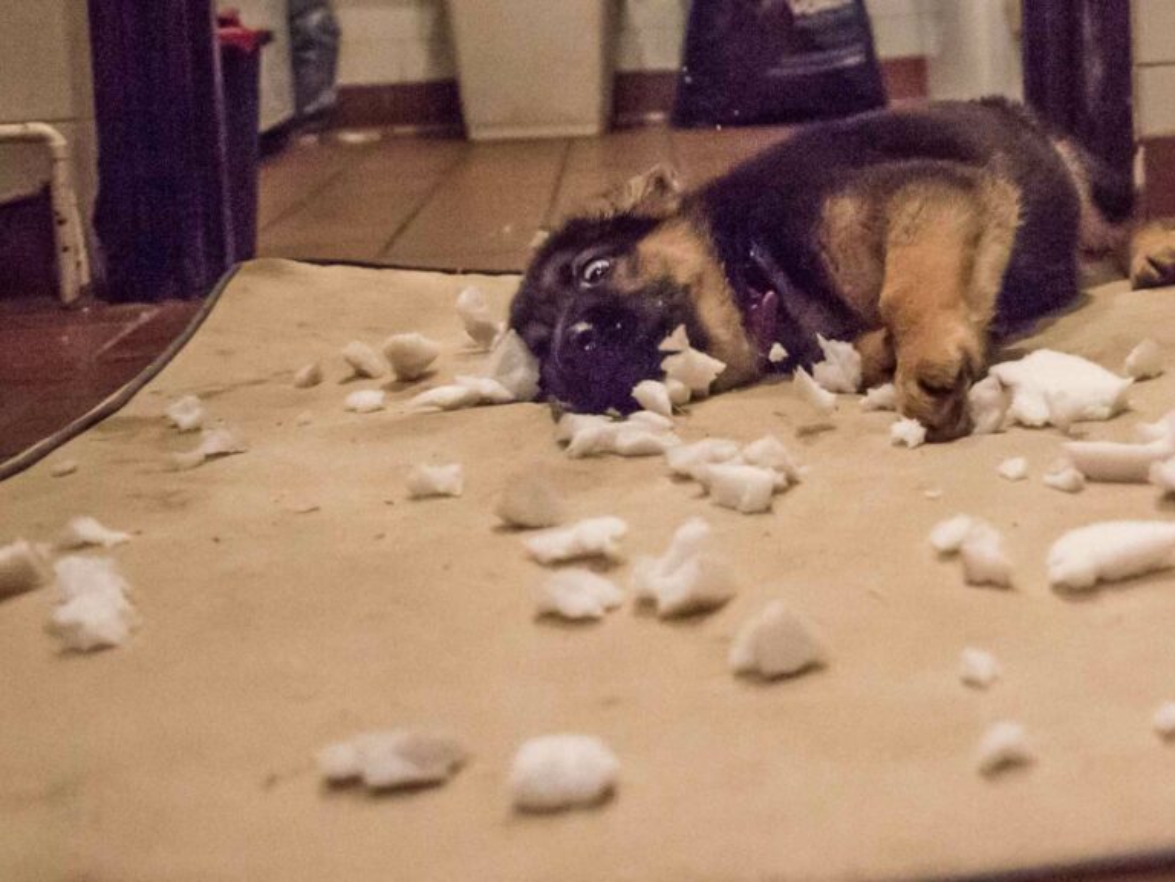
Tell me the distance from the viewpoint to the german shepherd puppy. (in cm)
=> Roughly 162.1 cm from the viewpoint.
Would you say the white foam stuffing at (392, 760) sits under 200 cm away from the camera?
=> Yes.
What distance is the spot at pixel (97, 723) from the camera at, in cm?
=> 111.0 cm.
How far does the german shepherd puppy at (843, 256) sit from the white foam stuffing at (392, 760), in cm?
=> I'd say 67.1 cm.
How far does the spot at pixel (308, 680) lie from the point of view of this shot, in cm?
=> 113.3 cm, roughly.
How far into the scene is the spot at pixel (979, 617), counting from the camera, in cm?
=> It's 114.9 cm away.
